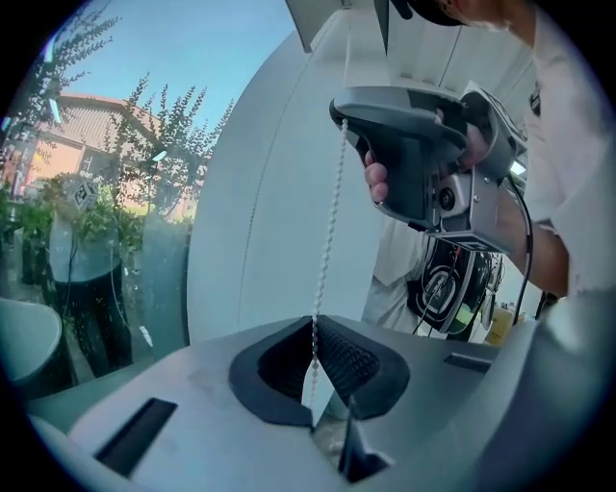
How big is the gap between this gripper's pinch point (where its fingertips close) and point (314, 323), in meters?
0.018

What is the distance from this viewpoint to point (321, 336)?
0.086 meters

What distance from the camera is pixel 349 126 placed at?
0.305ft

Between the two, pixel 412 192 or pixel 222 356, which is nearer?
pixel 222 356

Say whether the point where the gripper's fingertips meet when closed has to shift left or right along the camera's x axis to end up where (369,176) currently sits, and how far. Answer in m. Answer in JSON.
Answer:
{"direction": "right", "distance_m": 0.041}

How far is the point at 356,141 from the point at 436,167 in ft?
0.240

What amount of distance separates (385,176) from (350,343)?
0.388 feet

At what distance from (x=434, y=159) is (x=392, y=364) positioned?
0.143 meters

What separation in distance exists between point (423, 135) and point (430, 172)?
1.20 inches

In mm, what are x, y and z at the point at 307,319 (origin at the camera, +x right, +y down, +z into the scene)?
(-2, 50, 93)

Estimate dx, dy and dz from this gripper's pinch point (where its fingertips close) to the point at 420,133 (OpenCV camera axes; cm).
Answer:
(7.3, -13.7, -3.5)

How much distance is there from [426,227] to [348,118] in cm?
11.5

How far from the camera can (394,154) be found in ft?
0.304

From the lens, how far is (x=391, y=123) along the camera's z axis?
0.254 feet

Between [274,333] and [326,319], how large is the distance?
0.035m

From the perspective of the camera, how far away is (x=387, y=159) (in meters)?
0.096

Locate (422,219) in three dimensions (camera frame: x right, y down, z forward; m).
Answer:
(0.095, -0.023, 0.104)

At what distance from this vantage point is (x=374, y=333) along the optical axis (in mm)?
67

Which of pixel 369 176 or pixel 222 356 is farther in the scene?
pixel 369 176

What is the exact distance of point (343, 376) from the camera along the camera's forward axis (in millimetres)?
69

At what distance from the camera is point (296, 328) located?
0.262 ft

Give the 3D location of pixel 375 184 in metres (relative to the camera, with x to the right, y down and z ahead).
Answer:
(0.054, -0.051, 0.108)

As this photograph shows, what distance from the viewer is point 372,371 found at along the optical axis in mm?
50

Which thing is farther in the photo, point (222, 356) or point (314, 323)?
point (314, 323)
